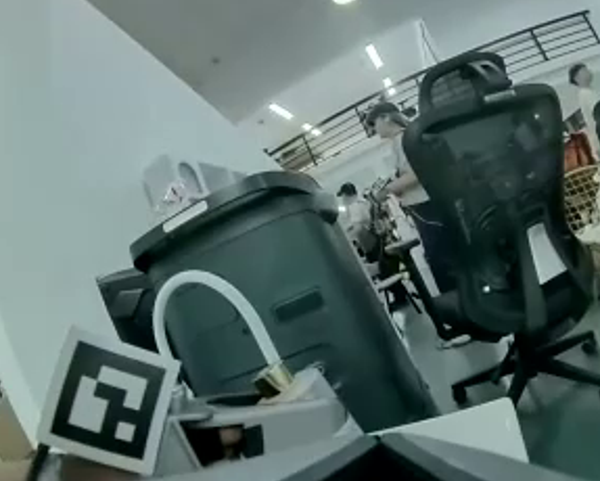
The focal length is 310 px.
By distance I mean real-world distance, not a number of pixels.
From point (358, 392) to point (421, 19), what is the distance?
21.870ft

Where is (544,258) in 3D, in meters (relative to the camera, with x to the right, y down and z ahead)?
(0.641, 0.032, 0.674)

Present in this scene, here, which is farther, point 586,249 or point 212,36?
point 212,36

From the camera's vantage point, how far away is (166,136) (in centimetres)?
261.3

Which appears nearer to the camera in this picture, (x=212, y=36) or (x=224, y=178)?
(x=224, y=178)

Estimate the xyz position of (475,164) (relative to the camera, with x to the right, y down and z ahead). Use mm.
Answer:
(434, -207, 715)

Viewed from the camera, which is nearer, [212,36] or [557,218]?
[557,218]

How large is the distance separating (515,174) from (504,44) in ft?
19.235

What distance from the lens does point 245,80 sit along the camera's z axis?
593.6 cm

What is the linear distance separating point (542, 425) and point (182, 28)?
21.038 feet

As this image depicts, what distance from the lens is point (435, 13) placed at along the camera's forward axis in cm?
495.3

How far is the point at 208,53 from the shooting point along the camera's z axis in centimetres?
536.8

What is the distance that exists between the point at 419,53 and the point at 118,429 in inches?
266.88

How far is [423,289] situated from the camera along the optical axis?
0.988 metres

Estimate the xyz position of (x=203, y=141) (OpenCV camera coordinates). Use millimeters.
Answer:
(-927, -941, 3047)

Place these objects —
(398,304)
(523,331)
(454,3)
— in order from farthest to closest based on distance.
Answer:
(454,3)
(398,304)
(523,331)

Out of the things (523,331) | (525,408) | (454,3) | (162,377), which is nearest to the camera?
(162,377)

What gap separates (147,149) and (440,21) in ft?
18.284

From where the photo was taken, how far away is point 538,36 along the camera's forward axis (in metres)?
4.158

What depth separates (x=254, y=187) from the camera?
2.452 ft

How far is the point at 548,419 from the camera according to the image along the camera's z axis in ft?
2.331

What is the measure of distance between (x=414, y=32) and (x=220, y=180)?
5.120m

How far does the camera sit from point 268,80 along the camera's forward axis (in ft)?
19.665
